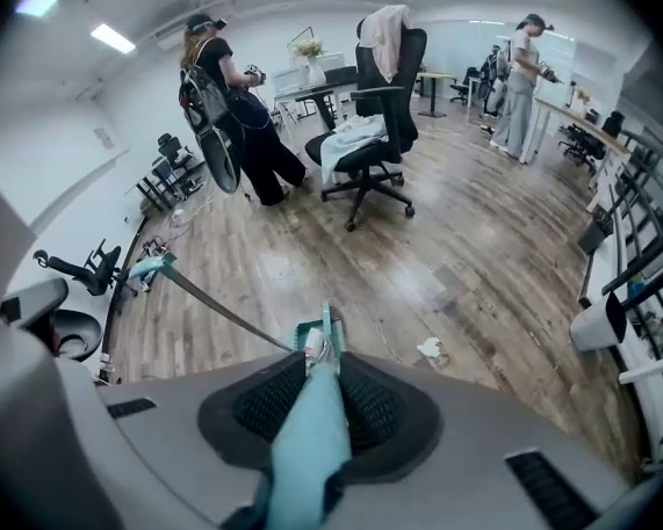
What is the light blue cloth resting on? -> The light blue cloth is on the seat of a black office chair.
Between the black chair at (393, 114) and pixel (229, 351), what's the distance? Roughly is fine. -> Approximately 1392 millimeters
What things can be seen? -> In view are two people, office chairs, tables, a vase of flowers, cloths, bins, a backpack, and a teal gripper.
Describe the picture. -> A fisheye view from a gripper shows an office-like room with a wooden floor, where two people wearing caps stand near tables and black office chairs.
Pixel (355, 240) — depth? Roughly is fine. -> Approximately 1046 millimeters
